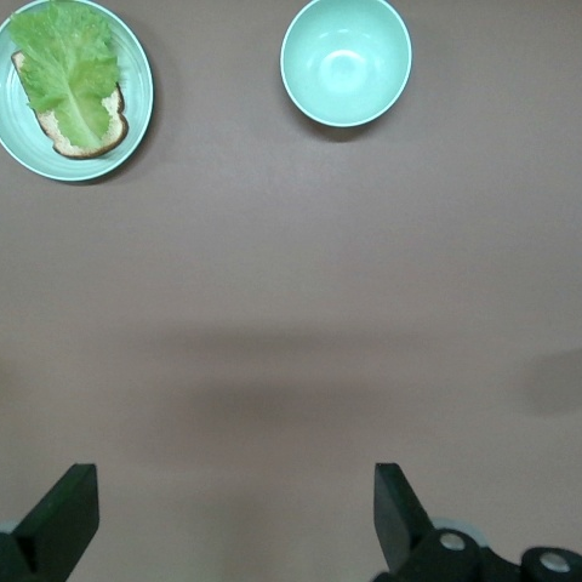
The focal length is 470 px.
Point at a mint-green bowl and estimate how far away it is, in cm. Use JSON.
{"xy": [344, 61], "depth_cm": 52.7}
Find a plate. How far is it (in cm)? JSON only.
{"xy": [4, 107], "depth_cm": 55.1}
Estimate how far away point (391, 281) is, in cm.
57.1
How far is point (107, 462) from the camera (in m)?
0.63
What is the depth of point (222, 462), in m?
0.62
